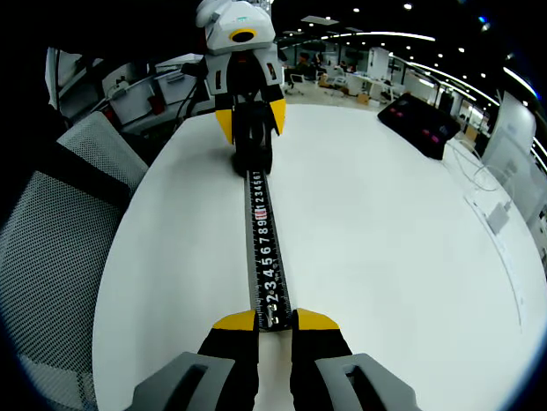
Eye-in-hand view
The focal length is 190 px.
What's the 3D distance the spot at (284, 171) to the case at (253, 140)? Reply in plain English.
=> The direct distance between the spot at (284, 171) and the case at (253, 140) works out to 6.0 cm.
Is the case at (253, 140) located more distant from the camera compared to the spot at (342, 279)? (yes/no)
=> yes
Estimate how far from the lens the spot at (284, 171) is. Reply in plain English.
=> In this image, the depth of the spot at (284, 171) is roughly 24.7 cm.
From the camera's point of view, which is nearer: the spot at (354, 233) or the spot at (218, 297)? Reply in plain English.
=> Comparing how far the spot at (354, 233) and the spot at (218, 297) are from the camera, the nearer is the spot at (218, 297).
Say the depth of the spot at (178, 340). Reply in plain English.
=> As far as I can tell, the spot at (178, 340) is 10.2 cm from the camera.
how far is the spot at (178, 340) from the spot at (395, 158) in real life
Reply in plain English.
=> Taking depth into account, the spot at (395, 158) and the spot at (178, 340) are 40.1 cm apart.
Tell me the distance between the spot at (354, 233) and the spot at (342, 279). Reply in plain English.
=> The actual distance between the spot at (354, 233) and the spot at (342, 279) is close to 5.2 cm.
